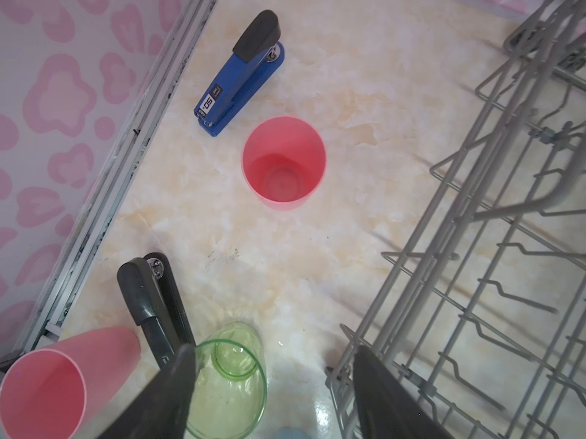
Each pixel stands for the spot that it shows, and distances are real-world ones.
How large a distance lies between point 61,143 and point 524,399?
25.02 inches

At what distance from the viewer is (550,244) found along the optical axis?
1.078ft

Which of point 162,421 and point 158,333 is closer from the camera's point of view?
point 162,421

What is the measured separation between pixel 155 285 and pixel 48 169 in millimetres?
202

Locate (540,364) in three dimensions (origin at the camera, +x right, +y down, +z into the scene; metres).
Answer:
(0.290, 0.161, 0.317)

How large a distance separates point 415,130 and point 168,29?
1.339 feet

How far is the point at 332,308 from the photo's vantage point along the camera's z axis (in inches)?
12.33

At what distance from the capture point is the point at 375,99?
345 mm

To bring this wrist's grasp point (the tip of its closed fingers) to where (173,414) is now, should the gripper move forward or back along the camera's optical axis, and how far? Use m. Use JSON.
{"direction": "back", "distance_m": 0.021}

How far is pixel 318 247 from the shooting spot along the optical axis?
32.0cm

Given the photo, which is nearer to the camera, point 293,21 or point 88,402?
point 88,402

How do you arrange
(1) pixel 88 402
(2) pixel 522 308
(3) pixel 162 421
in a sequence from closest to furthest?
(3) pixel 162 421 → (1) pixel 88 402 → (2) pixel 522 308

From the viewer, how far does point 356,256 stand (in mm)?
321

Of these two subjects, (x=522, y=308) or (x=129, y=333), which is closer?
(x=129, y=333)

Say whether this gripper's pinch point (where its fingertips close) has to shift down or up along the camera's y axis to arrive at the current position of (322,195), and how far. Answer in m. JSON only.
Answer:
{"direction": "up", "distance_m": 0.080}

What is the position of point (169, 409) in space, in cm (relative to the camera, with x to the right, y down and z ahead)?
(-3.7, 5.3, 6.9)

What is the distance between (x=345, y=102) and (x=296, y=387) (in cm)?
35.1

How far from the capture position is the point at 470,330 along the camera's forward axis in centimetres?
31.8

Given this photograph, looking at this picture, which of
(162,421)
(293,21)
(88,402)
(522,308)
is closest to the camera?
(162,421)

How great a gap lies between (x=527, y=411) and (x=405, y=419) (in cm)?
38.4

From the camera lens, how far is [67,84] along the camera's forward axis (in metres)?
0.270

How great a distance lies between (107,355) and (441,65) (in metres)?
0.525

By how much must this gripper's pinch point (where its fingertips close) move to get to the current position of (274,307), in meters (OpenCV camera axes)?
(-0.016, 0.053, 0.216)

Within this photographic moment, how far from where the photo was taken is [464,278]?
32.4 cm

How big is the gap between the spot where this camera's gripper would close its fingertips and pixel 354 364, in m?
0.032

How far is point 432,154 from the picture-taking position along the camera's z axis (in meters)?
0.340

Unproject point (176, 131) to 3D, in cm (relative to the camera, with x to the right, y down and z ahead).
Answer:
(-16.3, -11.3, 32.7)
